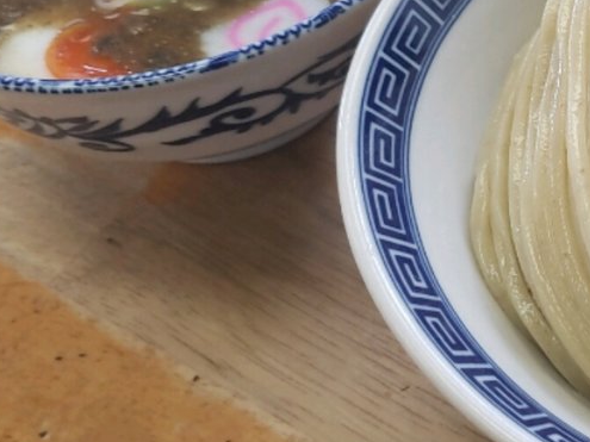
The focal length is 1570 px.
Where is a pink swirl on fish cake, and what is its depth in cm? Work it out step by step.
Position in the image: (265, 20)
Edges: (227, 38), (300, 5)
Size in the image = √((300 − 227)² + (38 − 5)²) = 80 px
Real size ≈ 2.4 cm
Depth = focal length × real size / size in the image = 1570 × 2.4 / 80 = 47.1 cm
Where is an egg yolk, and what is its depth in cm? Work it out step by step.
Position in the image: (82, 51)
Edges: (47, 50), (130, 69)
Size in the image = √((130 − 47)² + (69 − 50)²) = 85 px
Real size ≈ 2.5 cm
Depth = focal length × real size / size in the image = 1570 × 2.5 / 85 = 46.2 cm
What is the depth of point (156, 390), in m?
0.417
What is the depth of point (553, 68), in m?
0.412
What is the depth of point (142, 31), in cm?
46.4
